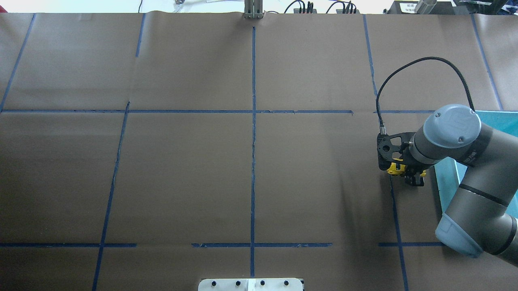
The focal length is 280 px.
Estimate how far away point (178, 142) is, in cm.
85.9
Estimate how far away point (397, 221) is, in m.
0.785
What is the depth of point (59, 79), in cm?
93.5
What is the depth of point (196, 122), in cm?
88.8
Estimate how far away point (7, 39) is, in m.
0.984
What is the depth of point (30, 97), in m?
0.900
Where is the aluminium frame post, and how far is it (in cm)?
(253, 9), 99.1 cm
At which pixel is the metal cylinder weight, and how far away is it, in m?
(422, 7), 1.080 m
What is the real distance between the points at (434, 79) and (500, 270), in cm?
58.7
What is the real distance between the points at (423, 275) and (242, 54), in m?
0.847
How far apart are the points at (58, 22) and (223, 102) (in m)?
0.695
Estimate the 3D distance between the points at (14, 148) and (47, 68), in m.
0.284
